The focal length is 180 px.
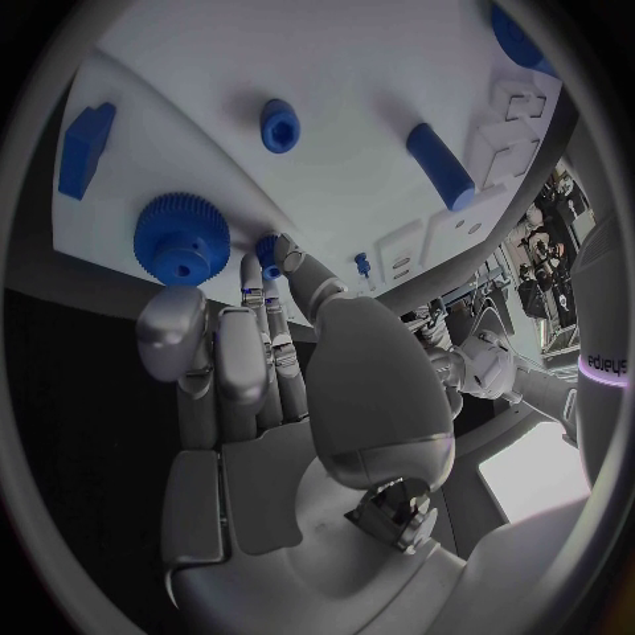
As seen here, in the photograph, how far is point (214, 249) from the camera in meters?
0.093

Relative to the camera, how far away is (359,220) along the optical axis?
130 mm

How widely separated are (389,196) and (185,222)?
0.128m

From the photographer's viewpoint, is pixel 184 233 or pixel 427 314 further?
pixel 427 314

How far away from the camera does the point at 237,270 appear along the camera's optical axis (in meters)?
0.141

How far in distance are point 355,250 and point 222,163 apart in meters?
0.134

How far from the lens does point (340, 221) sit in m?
0.125

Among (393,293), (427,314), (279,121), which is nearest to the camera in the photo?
(279,121)

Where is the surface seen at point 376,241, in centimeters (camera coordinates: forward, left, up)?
(16.7, -6.5, 6.1)

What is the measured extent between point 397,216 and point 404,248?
0.046m

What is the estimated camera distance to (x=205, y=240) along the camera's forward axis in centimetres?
8.5

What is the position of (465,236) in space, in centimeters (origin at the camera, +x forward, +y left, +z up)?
(18.8, -21.7, 9.2)

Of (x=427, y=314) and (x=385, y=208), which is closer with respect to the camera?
(x=385, y=208)

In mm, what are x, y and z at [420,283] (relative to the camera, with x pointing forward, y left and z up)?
(352, -240, 60)

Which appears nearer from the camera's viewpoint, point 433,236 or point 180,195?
point 180,195

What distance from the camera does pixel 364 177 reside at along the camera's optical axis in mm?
90

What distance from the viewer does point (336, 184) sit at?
0.301 ft

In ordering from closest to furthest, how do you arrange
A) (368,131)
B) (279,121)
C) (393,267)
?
(279,121), (368,131), (393,267)

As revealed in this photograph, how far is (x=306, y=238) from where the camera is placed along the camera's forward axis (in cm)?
13.3

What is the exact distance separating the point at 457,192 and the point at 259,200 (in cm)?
10.0

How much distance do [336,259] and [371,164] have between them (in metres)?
0.098

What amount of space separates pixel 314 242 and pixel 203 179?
0.089 meters

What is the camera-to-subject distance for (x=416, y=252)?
19.5 cm
